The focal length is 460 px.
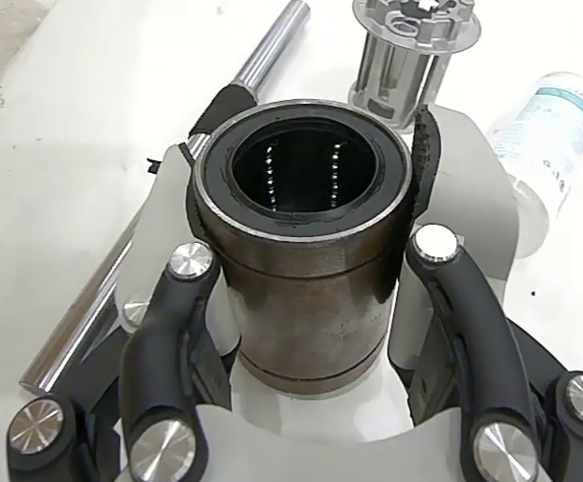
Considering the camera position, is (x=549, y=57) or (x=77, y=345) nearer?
(x=77, y=345)

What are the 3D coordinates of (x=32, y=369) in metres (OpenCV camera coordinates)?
(-0.071, 0.034, 0.146)

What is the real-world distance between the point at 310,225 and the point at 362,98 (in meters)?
0.138

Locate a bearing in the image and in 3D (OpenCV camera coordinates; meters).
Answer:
[305, 262], at (0.002, 0.004, 0.094)

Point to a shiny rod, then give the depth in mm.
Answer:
[262,52], 230 mm

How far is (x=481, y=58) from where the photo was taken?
255 millimetres

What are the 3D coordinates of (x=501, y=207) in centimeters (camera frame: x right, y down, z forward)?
(4.2, -0.6, 9.0)

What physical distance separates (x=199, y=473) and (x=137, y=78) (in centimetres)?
20.5

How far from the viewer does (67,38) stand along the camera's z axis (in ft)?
0.792

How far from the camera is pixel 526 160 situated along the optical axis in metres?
0.151

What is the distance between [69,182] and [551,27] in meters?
0.309

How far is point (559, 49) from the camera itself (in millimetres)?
266

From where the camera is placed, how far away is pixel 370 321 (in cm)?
11.9

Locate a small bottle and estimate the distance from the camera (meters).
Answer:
[549, 137], 0.159 meters

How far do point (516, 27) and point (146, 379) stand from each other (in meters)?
0.311

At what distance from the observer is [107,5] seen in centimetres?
26.1

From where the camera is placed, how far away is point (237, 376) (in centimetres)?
15.0

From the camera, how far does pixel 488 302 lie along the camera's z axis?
7.8cm

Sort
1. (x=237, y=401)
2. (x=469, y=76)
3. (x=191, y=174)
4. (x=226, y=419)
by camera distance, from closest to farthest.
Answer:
(x=226, y=419), (x=191, y=174), (x=237, y=401), (x=469, y=76)
